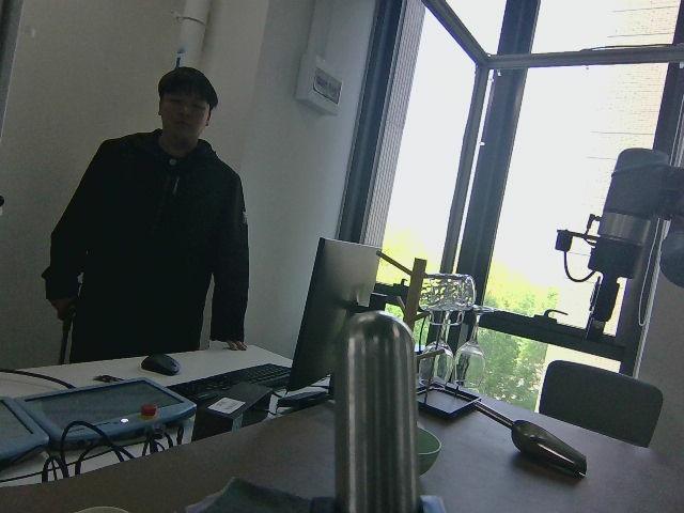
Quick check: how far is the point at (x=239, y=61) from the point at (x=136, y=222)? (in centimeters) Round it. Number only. 116
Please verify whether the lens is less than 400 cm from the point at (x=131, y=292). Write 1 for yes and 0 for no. 1
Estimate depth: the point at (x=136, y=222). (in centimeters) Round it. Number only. 163
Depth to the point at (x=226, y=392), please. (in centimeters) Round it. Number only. 112
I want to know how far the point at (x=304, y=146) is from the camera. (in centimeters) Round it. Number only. 276
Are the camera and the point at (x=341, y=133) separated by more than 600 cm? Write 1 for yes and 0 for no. 0
